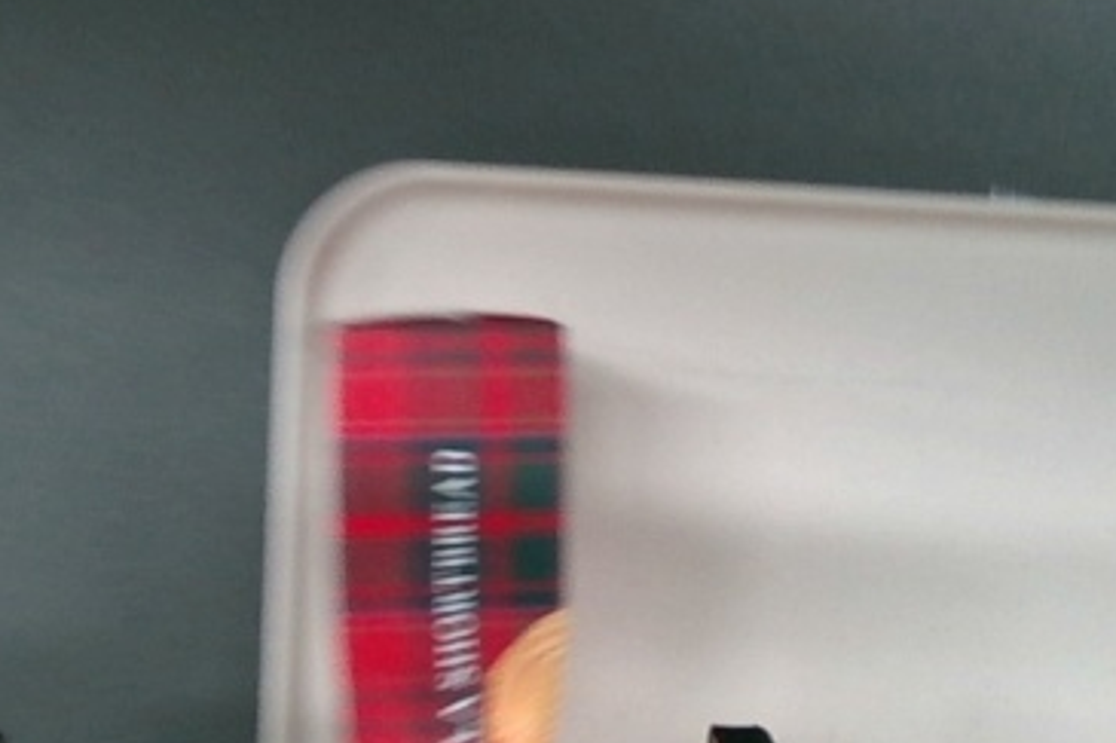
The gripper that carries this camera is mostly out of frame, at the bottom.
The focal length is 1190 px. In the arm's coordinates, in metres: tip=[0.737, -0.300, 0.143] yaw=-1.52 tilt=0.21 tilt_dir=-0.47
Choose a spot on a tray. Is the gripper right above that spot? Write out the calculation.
Tray: at (982, 527)
Going straight down, the gripper lands at: (344, 672)
Gap right in the picture ≈ 0.169 m
Gap up in the picture ≈ 0.007 m
Picture right, in the arm's axes = (cos(yaw), sin(yaw)) = (cos(-1.52), sin(-1.52)) = (0.051, -0.999)
Picture up, in the arm's axes = (-sin(yaw), cos(yaw)) = (0.999, 0.051)
Move = gap right × picture right + gap up × picture up = 0.169 × (0.051, -0.999) + 0.007 × (0.999, 0.051) = (0.016, -0.168) m
New position = tip + move = (0.737, -0.300) + (0.016, -0.168) = (0.753, -0.468) m
Length of the move = √(0.016² + (-0.168)²) = 0.169 m
Lined up (within 0.02 m)? 0.169 ≥ 0.02, so no
